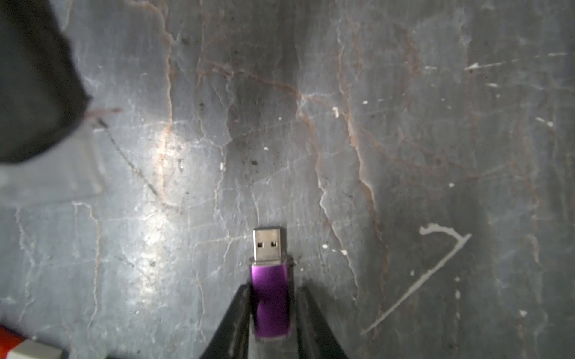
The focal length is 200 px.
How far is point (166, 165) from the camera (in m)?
0.094
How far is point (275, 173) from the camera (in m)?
0.095
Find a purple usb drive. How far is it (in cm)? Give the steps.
Pixel: (271, 298)
Edges: (268, 229), (271, 339)
Apparent span = √((271 - 268)² + (339 - 229)²) = 110 px
Real span ≈ 4.7 cm
Depth = focal length · real span / apparent span = 200 · 4.7 / 110 = 8.5 cm
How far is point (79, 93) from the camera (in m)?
0.092
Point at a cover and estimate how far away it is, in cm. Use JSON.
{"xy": [87, 156], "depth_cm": 9.3}
